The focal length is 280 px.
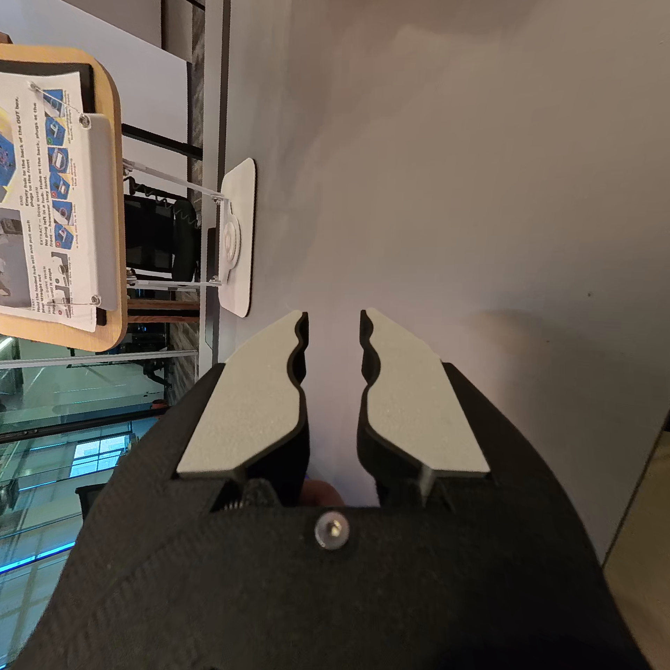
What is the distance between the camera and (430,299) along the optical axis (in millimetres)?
172

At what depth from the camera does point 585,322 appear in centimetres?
11.4

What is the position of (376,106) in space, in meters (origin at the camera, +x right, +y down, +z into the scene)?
(0.030, -0.164, 0.202)

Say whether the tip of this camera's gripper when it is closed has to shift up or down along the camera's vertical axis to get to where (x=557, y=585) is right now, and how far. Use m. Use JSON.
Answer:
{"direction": "down", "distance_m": 0.051}

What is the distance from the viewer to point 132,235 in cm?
184.9

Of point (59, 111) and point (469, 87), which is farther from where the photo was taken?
point (59, 111)

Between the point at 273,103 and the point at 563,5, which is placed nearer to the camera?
the point at 563,5

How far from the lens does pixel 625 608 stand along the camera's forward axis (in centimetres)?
10.7

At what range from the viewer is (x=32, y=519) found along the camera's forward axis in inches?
187.27

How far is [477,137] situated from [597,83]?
4.7 cm

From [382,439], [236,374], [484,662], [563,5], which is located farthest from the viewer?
[563,5]

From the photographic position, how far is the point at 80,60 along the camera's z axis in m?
0.301

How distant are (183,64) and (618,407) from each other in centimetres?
550.0

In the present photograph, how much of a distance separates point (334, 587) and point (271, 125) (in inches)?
16.82

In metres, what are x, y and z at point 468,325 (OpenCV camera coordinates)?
(0.073, -0.005, 0.154)

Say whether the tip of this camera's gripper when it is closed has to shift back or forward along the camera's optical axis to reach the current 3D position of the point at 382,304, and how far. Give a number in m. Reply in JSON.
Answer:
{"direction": "forward", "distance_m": 0.062}

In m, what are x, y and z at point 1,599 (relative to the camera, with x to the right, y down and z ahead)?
(-4.624, 3.662, 3.894)

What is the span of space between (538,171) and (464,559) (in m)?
0.152

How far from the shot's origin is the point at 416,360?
94 mm

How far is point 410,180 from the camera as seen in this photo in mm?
181

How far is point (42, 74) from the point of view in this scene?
12.15 inches

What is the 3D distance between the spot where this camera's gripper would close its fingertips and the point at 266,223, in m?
0.274

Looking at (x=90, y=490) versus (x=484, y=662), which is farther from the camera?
(x=90, y=490)

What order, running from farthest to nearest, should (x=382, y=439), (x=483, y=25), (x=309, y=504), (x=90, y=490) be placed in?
(x=90, y=490) → (x=309, y=504) → (x=483, y=25) → (x=382, y=439)

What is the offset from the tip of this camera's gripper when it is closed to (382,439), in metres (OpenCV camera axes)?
(0.011, 0.036, -0.074)

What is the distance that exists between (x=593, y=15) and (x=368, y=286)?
15.6cm

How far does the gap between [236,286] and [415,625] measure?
1.531 feet
